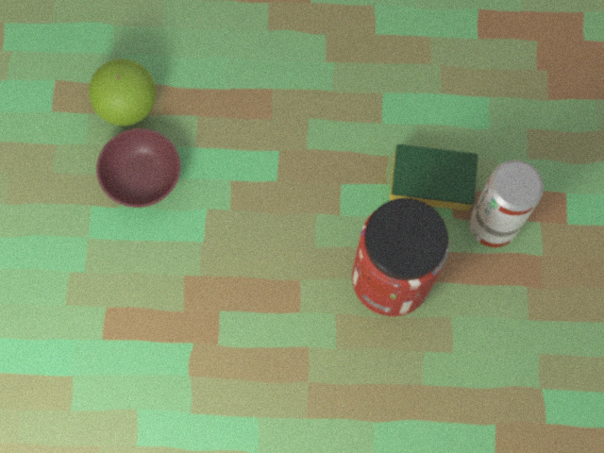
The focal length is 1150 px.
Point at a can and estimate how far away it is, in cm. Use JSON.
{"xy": [506, 203], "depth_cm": 111.3}
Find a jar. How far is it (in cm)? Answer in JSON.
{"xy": [399, 257], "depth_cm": 107.3}
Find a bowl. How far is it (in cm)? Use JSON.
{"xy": [138, 168], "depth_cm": 125.3}
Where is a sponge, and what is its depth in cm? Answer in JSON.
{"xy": [434, 176], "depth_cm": 123.2}
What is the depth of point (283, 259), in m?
1.230
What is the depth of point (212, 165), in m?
1.260
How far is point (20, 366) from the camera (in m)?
1.189
